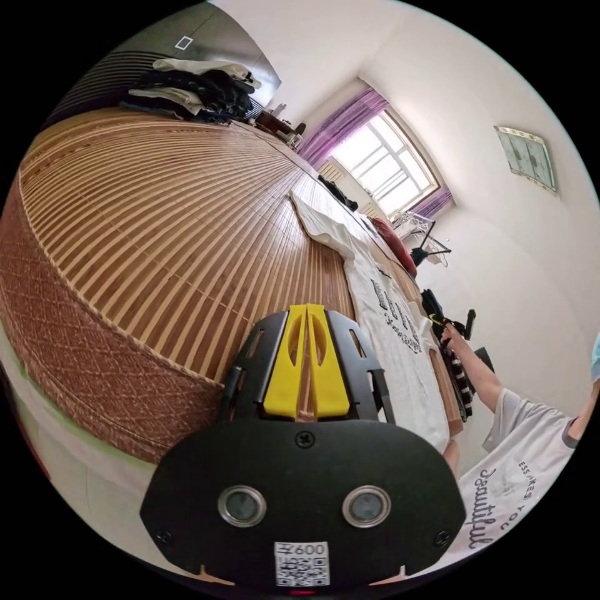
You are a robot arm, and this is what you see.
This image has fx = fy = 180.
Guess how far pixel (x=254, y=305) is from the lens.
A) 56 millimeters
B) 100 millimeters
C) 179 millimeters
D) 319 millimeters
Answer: C
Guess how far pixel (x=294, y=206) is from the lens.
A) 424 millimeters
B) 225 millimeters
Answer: A
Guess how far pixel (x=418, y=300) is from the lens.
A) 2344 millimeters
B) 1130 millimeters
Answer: B
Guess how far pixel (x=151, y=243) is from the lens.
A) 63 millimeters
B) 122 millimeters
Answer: B
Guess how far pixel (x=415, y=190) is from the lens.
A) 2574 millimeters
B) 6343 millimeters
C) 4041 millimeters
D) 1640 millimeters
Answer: C
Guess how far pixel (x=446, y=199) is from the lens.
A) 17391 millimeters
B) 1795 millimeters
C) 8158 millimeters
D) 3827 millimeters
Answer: D
